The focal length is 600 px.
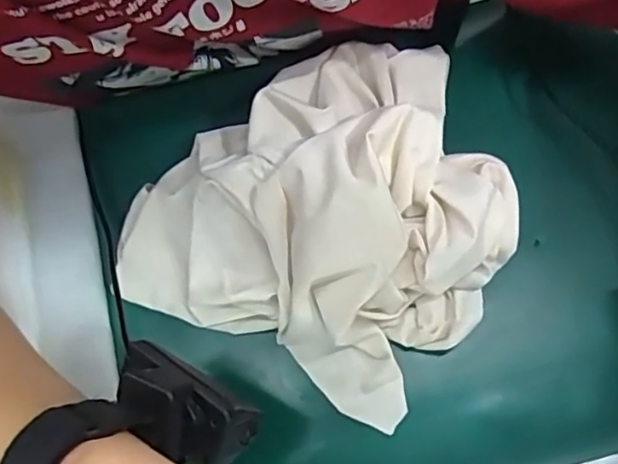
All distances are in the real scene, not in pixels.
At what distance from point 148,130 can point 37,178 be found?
79 mm

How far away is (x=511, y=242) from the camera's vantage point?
0.34 m

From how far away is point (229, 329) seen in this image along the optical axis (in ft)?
1.17

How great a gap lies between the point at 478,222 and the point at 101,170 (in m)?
0.25

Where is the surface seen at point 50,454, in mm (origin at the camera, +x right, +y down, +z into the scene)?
(-91, 79, 217)

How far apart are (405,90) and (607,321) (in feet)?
0.60

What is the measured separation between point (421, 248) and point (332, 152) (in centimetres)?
7.1

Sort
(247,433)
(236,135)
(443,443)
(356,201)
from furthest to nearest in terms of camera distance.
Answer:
(236,135), (443,443), (356,201), (247,433)

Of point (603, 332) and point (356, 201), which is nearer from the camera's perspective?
point (356, 201)

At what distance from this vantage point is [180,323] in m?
0.37

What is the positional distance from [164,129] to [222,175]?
4.40 inches

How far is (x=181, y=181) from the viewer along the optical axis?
0.37 meters

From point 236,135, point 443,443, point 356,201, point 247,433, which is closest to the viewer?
point 247,433

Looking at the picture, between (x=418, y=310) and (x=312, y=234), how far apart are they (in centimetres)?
8.1

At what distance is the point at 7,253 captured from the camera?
376 millimetres

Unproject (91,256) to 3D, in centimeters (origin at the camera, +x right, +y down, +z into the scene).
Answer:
(-13.8, 1.5, 38.7)

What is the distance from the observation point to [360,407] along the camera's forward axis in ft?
1.11

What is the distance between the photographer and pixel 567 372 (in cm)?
34.1

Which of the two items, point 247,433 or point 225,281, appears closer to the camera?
point 247,433

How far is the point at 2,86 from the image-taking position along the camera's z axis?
32.6 centimetres

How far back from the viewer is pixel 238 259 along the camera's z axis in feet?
1.12

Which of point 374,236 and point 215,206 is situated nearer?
point 374,236

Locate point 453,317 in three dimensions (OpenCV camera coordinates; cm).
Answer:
(8.1, 4.8, 33.2)
